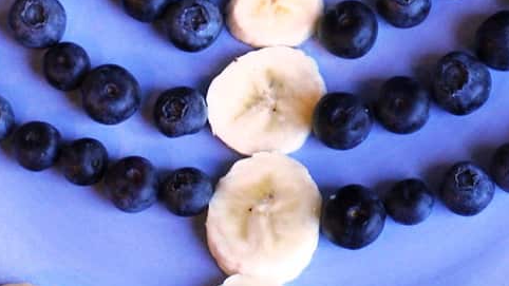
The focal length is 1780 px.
From the lens, the spot at [75, 168] is about 41.6 centimetres away.
From where the picture was taken, the banana slice at [265, 217] is about 41.4 centimetres away.
Between the banana slice at [265, 217] and the spot at [189, 201], the distance is 1.8 centimetres.
